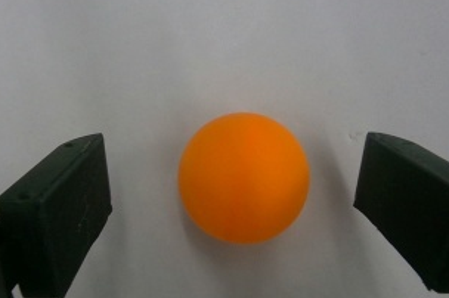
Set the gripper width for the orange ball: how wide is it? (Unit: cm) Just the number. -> 3.9
